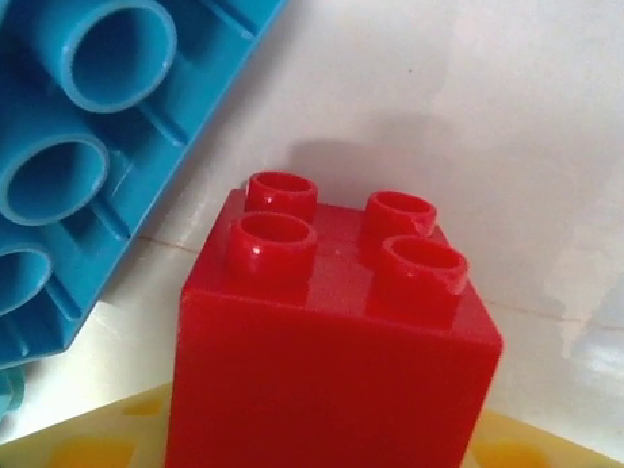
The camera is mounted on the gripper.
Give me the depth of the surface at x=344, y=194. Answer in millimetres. around 79 mm
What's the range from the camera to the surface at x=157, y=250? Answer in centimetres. around 8.4 cm
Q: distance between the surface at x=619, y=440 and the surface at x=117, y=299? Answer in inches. around 3.5 in
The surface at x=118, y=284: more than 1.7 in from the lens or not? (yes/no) yes
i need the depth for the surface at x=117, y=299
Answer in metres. around 0.088 m
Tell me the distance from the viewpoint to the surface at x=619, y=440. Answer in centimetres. around 9.4 cm
